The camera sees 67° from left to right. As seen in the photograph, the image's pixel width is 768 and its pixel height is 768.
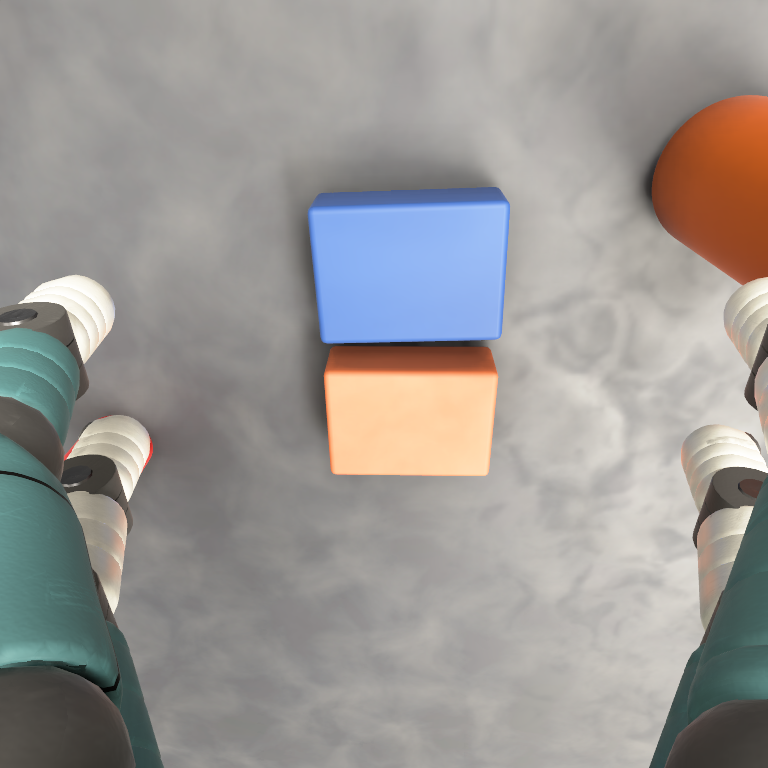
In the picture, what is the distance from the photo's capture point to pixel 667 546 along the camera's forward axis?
13.74 inches

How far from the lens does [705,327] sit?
27.7cm

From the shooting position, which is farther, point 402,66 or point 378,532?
point 378,532

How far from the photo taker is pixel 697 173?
0.205m

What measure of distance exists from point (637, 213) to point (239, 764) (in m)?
0.518

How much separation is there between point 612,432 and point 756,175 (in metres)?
0.162

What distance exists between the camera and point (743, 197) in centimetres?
17.7

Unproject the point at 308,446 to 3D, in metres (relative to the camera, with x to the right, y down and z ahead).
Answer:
(-0.042, 0.035, 0.321)

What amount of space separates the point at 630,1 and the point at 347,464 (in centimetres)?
22.5

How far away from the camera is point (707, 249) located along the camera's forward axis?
0.674 feet

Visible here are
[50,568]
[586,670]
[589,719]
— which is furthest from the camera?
[589,719]

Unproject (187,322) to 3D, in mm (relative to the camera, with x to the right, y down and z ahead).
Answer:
(-97, -30, 285)

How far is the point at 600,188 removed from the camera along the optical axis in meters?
0.247

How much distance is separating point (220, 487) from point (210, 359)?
8.5cm

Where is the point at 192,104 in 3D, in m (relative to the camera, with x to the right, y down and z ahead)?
(-0.078, -0.114, 0.236)

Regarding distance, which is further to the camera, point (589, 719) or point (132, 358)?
point (589, 719)

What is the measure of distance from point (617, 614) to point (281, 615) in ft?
0.735

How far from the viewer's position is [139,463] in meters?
0.140

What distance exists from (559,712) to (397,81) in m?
0.442

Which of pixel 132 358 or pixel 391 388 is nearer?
pixel 391 388

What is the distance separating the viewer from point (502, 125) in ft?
0.775

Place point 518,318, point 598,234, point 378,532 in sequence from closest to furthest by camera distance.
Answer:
point 598,234 < point 518,318 < point 378,532

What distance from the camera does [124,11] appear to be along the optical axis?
0.724 feet
